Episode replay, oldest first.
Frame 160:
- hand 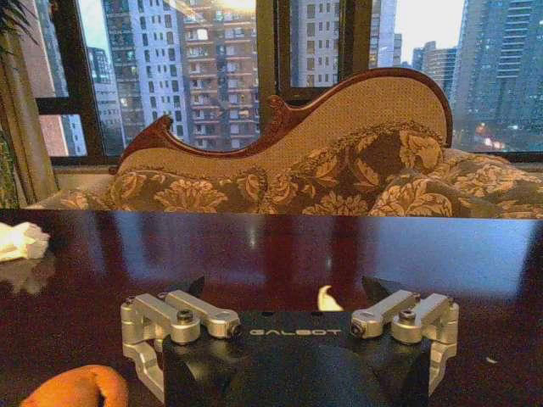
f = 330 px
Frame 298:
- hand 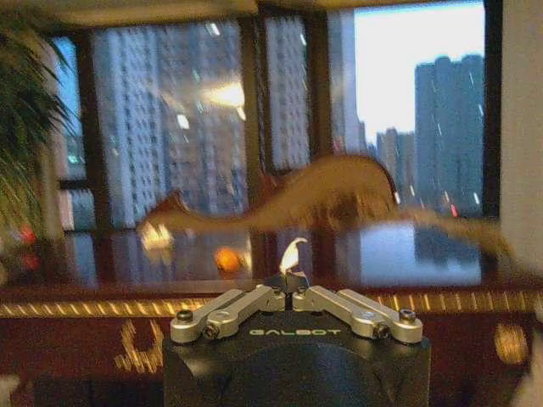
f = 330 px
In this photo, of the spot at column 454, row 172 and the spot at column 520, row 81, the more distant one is the spot at column 454, row 172.
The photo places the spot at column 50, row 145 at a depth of 2.57 m.
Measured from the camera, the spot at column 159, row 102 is 2.74 m away.
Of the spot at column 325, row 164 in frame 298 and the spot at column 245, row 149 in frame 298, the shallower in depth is the spot at column 325, row 164 in frame 298.
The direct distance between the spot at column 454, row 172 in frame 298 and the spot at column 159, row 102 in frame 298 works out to 2.49 m.
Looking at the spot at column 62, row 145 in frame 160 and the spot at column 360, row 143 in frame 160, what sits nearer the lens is the spot at column 360, row 143 in frame 160.
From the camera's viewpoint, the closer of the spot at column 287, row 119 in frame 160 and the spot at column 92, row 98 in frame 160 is the spot at column 287, row 119 in frame 160.
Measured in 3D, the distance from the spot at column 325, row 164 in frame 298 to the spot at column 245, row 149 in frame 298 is 0.98 m.
